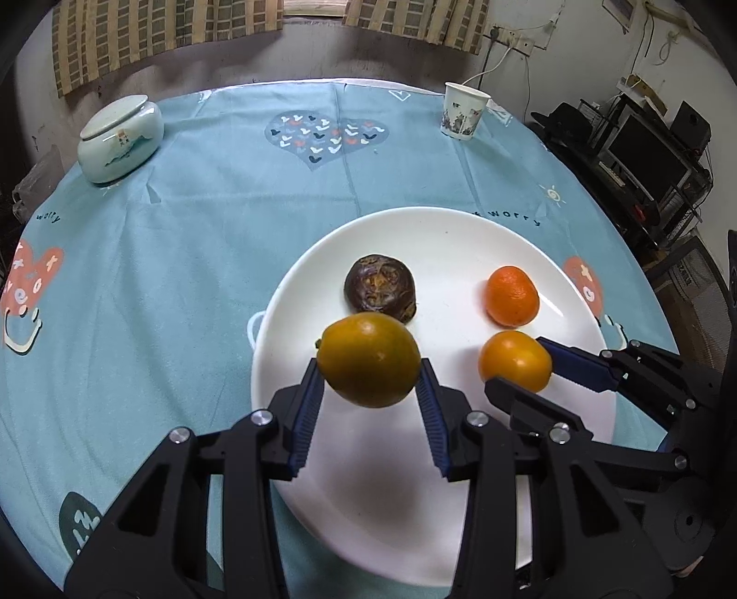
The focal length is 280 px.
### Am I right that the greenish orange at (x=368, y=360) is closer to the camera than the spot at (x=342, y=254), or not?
yep

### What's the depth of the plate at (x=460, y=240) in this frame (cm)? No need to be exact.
about 22 centimetres

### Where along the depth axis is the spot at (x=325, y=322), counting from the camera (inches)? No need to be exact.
about 7 inches

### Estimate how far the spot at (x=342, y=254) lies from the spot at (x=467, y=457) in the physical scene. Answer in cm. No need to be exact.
about 14 centimetres

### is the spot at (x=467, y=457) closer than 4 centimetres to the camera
nope

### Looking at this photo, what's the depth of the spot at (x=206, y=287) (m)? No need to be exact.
about 0.18 metres

